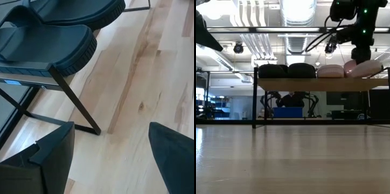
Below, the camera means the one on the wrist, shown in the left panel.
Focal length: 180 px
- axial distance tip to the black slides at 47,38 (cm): 16
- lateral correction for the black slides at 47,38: left
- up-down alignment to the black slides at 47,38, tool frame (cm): up 5
